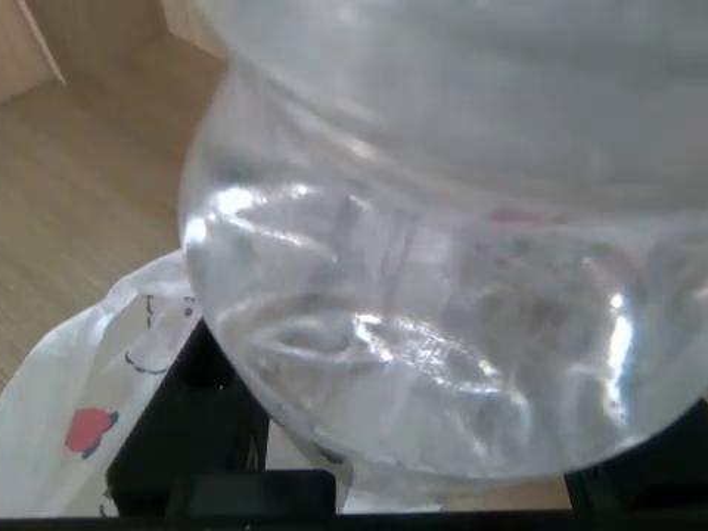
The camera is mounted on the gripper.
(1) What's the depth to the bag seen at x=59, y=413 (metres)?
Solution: Around 0.261 metres.
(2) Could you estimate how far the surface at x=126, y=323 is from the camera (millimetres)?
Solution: That's 274 millimetres.
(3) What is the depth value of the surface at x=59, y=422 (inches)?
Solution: It's 10.2 inches away.
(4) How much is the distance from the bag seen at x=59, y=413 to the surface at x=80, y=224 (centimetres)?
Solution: Around 19.7 centimetres, point to point.
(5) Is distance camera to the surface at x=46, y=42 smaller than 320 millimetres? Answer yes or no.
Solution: no
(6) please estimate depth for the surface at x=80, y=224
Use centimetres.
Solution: Roughly 40.3 centimetres.
